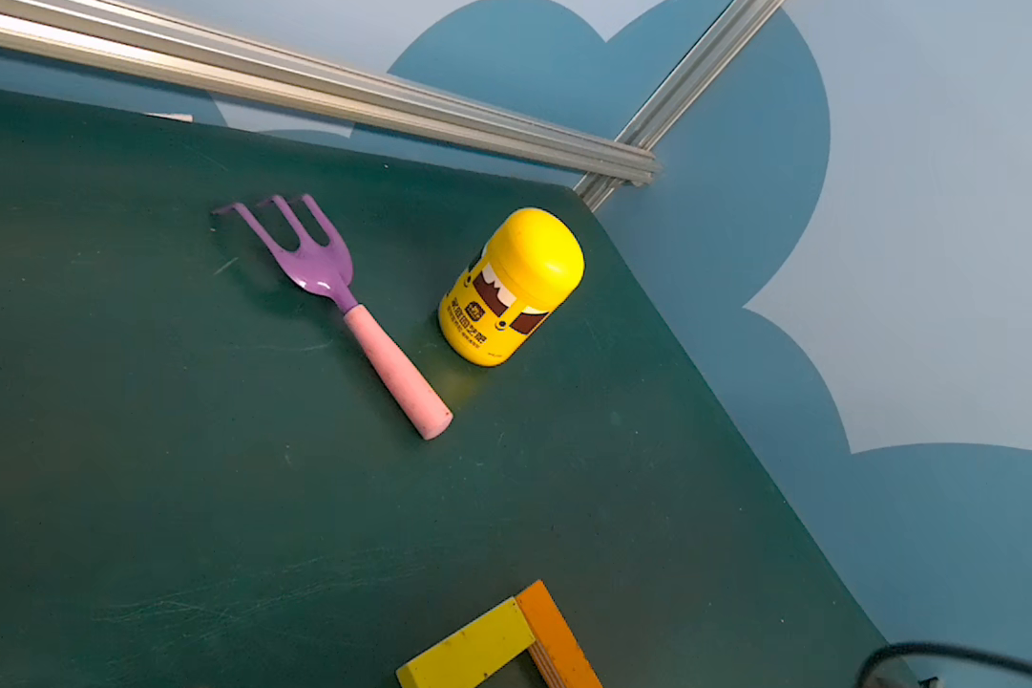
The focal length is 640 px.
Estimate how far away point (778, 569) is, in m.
0.624
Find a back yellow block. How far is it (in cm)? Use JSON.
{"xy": [469, 655], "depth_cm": 35.2}
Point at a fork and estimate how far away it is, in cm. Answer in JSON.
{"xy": [316, 266], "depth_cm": 43.3}
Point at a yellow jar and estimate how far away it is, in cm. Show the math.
Pixel: (526, 269)
Opposite edges: (455, 350), (565, 226)
Size in pixels = √((565 - 455)² + (350 - 226)²) = 166 px
Real size ≈ 12.3 cm
Depth = focal length · real size / size in pixels = 640 · 12.3 / 166 = 47.4 cm
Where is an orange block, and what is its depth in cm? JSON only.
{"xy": [558, 655], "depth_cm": 39.0}
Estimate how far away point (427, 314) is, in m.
0.507
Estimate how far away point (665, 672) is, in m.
0.457
